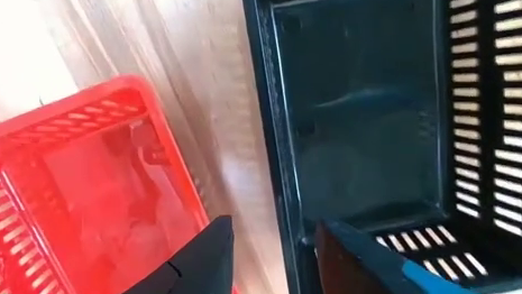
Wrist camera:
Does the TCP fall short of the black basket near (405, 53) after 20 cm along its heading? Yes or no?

no

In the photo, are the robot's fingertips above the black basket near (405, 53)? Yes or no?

no

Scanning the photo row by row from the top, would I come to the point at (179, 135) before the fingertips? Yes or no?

yes

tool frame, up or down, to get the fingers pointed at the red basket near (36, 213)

down

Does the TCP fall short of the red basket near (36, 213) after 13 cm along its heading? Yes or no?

no

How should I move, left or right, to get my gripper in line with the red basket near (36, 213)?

left

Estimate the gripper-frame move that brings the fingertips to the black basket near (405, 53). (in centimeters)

7.4 right, then 4.6 up, then 9.9 forward

